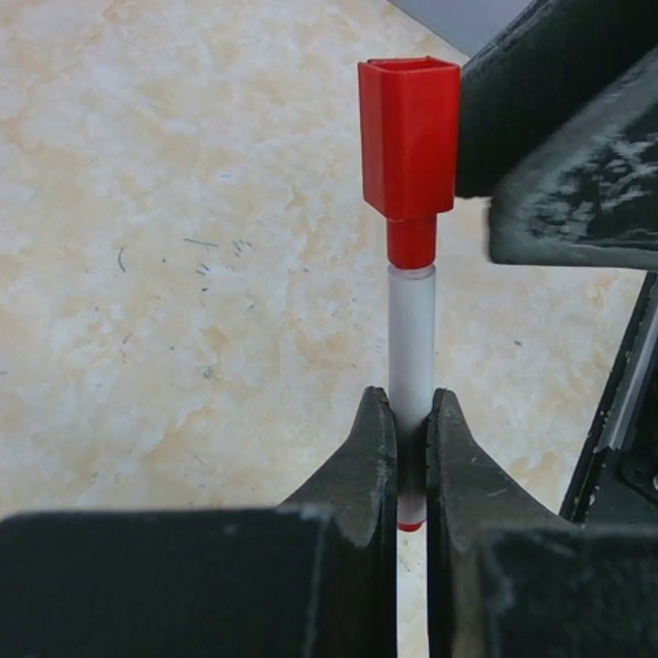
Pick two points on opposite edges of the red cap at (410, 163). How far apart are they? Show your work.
Real span ~ 1.5 cm
Edges: (363, 163), (455, 163)
Apparent span = 455 - 363 = 92 px
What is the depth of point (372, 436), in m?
0.113
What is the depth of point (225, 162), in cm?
47.2
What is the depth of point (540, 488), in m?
0.444
